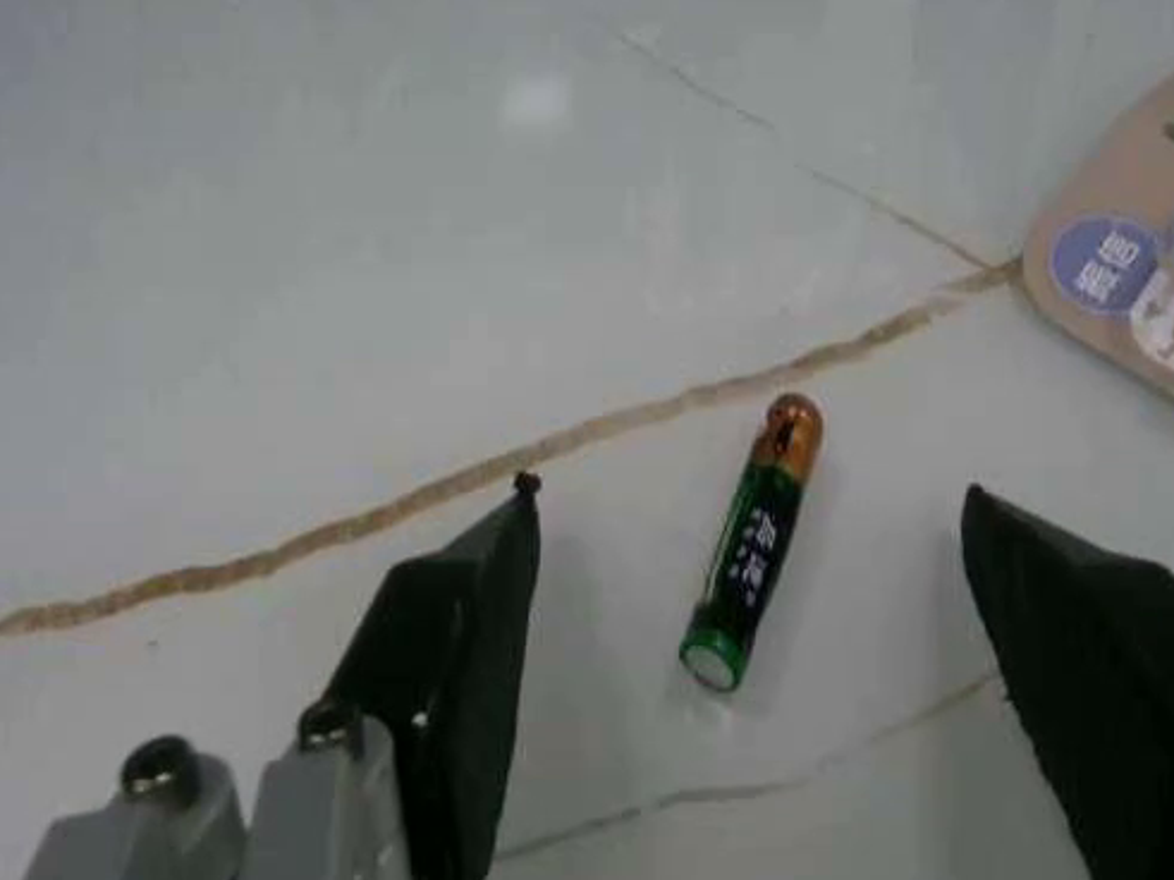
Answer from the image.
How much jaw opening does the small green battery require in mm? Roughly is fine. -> I'd put it at 11 millimeters.
